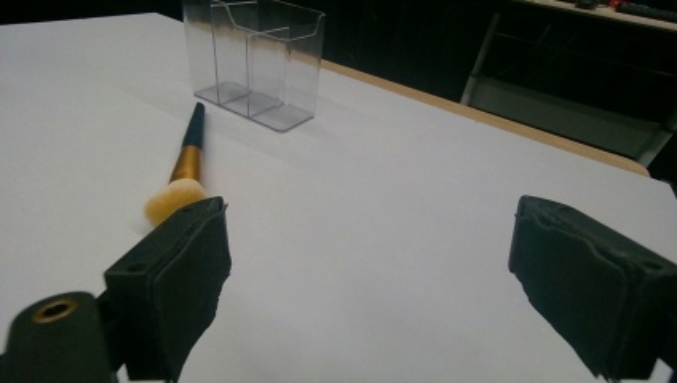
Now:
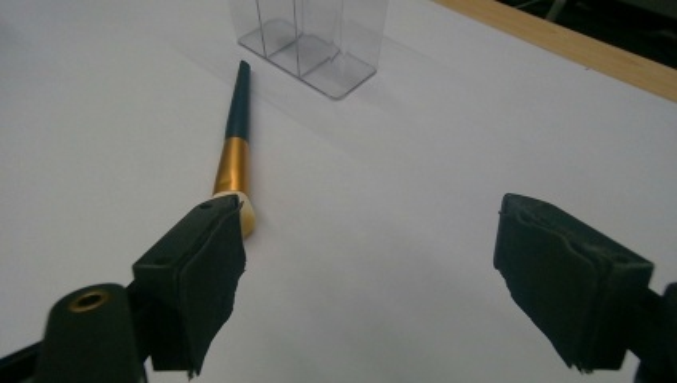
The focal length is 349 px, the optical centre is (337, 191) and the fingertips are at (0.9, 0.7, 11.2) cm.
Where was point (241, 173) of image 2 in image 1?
[197, 169]
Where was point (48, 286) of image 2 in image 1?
out of view
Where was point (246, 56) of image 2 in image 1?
[202, 102]
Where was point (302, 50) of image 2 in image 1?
[252, 101]
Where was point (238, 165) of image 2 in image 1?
[194, 164]
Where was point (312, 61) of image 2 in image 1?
[260, 107]
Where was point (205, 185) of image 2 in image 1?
[158, 185]
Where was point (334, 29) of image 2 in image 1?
[278, 90]
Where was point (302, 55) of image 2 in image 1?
[252, 103]
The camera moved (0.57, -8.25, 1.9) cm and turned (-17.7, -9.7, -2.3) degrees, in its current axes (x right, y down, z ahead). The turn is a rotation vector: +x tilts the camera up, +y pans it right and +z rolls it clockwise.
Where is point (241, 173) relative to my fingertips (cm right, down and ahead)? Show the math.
Match in image 1: (197, 169)
Lens distortion: small
With the camera's turn undone = (197, 169) rotated by (17.7, 9.7, 2.3) degrees = (258, 54)
Disparity in y = 54 - 173 = -119 px
Pixels from centre = 54 - 191 = -137 px
Depth = (focal length * move down - pixels from centre * move ahead) / disparity = (349 * (-8.25) - (-137) * 1.9) / (-119) = (-2879.25 - (-260.3)) / (-119) = -2618.95 / (-119) = 22.0 cm
Right of the camera = (x - centre x) * depth / focal length = (241 - 337) * 22.0 / 349 = -6.1 cm
Down from the camera = (y - centre y) * depth / focal length = (173 - 191) * 22.0 / 349 = -1.1 cm
Offset = (right, down, depth) - fingertips = (-6.1, -1.1, 22.0) - (0.9, 0.7, 11.2) = (-7.0, -1.8, 10.8) cm
Between the fingers? no
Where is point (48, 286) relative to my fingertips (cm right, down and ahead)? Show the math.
Match in image 1: out of view, so can't triangulate
Depth: about 18.9 cm
Right of the camera: about -15.9 cm
Down from the camera: about 5.2 cm
Offset = (right, down, depth) - fingertips = (-15.9, 5.2, 18.9) - (0.9, 0.7, 11.2) = (-16.8, 4.5, 7.7) cm
Between the fingers? no
